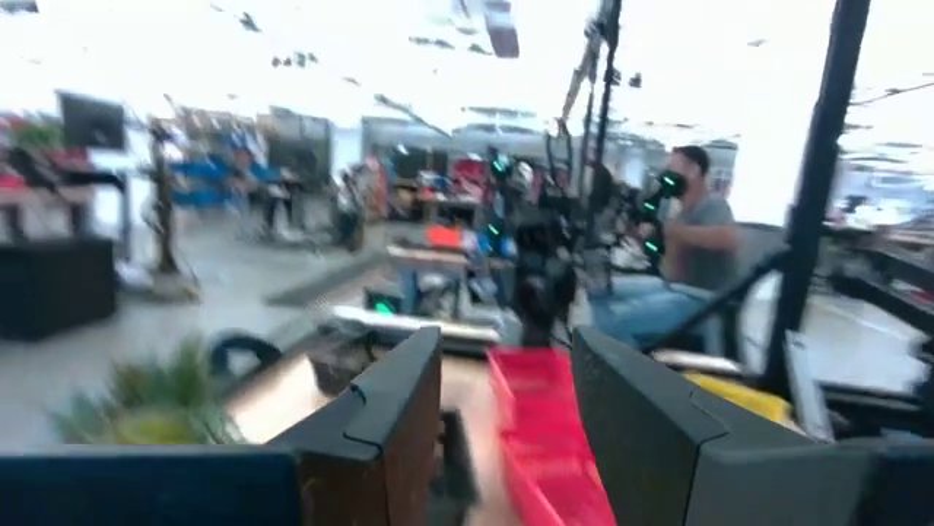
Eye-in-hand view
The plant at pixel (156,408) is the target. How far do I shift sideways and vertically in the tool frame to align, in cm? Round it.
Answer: left: 27 cm and down: 18 cm
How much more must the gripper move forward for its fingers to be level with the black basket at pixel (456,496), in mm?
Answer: 216 mm
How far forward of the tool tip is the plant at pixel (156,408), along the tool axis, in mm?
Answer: 220 mm
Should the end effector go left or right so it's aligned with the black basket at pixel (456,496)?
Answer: left
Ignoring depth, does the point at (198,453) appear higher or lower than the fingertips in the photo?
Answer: lower
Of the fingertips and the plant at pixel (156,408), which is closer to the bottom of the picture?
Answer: the plant at pixel (156,408)
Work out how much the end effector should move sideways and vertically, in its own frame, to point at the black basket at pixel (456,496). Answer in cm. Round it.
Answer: left: 2 cm and down: 27 cm
